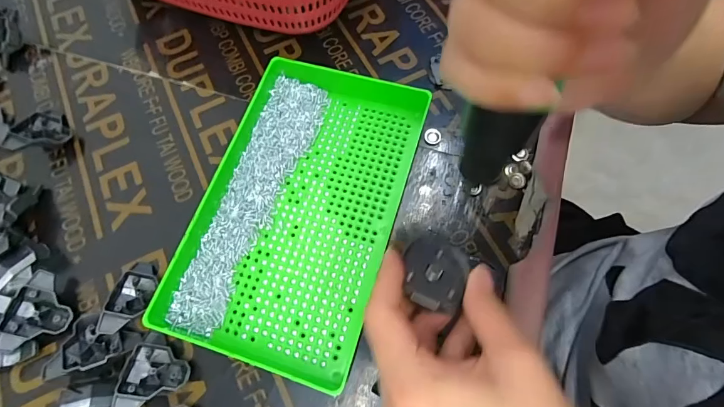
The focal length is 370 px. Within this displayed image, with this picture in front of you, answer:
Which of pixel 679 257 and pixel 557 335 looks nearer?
pixel 679 257

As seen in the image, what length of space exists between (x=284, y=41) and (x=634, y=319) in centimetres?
38.4

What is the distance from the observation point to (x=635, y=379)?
22.3 cm

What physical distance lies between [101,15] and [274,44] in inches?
8.02

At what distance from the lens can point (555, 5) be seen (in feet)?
0.357

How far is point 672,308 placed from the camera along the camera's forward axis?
0.719 ft

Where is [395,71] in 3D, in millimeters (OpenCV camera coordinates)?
(33, -133, 376)

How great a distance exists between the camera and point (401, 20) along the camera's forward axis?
39.7 centimetres

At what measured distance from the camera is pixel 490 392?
16.6 centimetres

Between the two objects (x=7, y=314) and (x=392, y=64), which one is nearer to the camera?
(x=7, y=314)

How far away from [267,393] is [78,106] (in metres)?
0.336

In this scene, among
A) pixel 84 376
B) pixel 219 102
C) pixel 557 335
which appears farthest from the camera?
pixel 219 102

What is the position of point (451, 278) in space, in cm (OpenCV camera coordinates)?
(5.4, 4.6, 22.6)

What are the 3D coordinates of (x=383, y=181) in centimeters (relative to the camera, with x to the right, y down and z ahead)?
(1.8, -1.9, 31.8)

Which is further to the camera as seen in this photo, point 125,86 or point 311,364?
point 125,86

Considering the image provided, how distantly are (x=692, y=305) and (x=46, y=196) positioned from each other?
494mm

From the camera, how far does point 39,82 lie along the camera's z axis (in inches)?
15.25

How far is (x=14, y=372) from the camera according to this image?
0.916 feet

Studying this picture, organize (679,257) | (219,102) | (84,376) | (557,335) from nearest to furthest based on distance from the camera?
(679,257) → (84,376) → (557,335) → (219,102)

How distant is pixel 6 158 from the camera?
1.152ft

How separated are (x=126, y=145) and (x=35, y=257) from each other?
0.394 ft

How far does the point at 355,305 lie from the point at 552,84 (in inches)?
8.21

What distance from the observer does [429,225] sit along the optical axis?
1.036 feet
